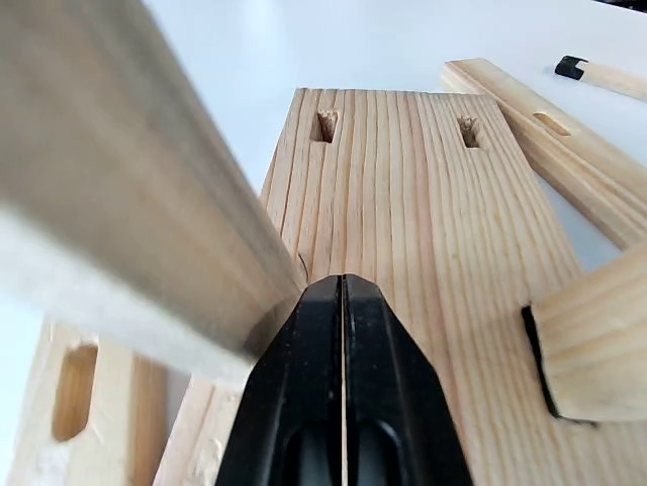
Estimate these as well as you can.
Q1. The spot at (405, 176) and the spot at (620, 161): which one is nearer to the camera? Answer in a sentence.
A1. The spot at (405, 176) is closer.

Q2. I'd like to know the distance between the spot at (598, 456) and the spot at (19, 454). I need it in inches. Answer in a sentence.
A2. My estimate is 6.6 inches.

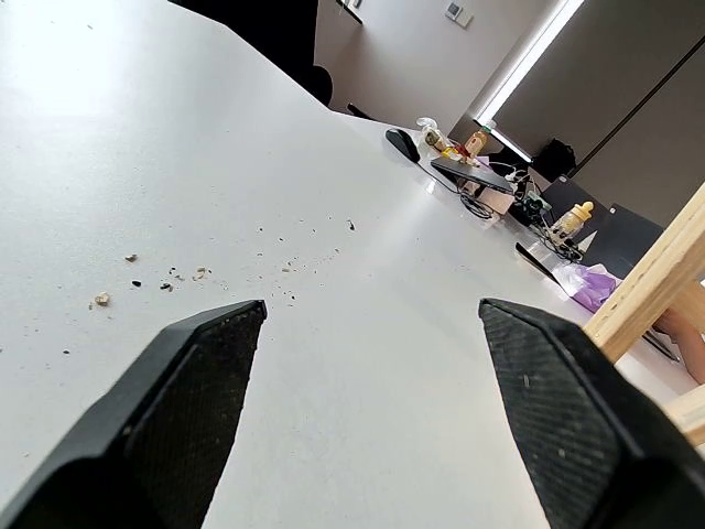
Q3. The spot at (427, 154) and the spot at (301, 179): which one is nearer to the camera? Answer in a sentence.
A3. The spot at (301, 179) is closer.

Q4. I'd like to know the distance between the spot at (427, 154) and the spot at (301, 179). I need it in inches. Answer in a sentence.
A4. My estimate is 32.2 inches.

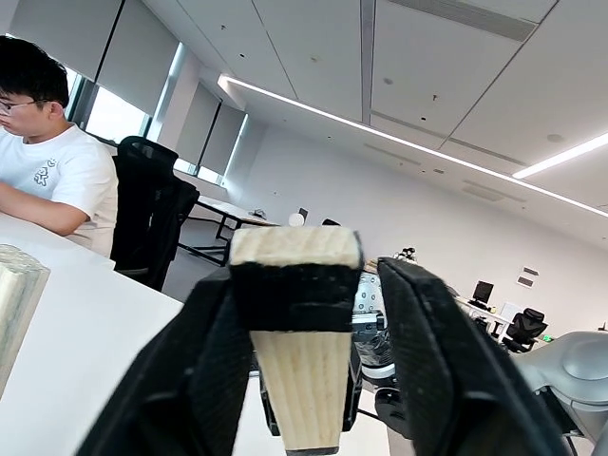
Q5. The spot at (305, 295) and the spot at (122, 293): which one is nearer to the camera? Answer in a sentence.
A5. The spot at (305, 295) is closer.

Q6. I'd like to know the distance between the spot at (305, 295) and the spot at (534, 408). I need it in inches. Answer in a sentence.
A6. My estimate is 2.0 inches.

